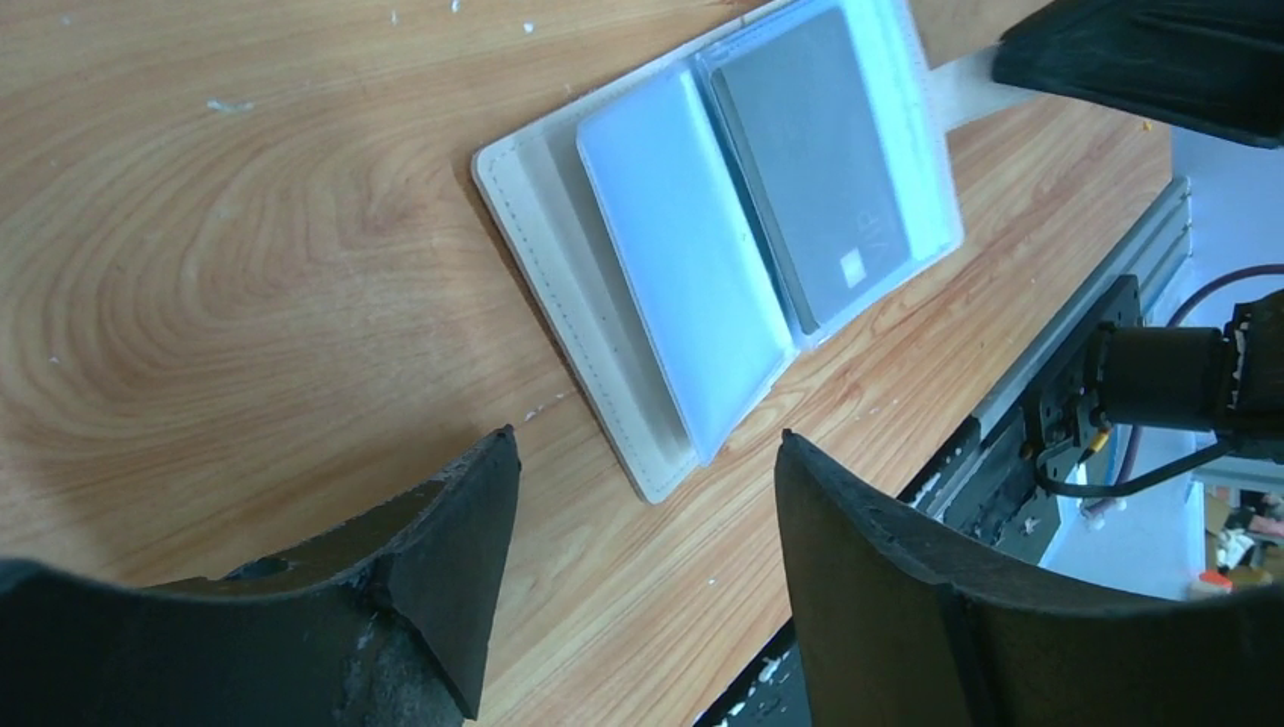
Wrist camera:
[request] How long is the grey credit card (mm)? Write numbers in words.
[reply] eighty-four millimetres
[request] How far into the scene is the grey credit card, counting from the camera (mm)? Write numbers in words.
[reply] one hundred ninety-two millimetres
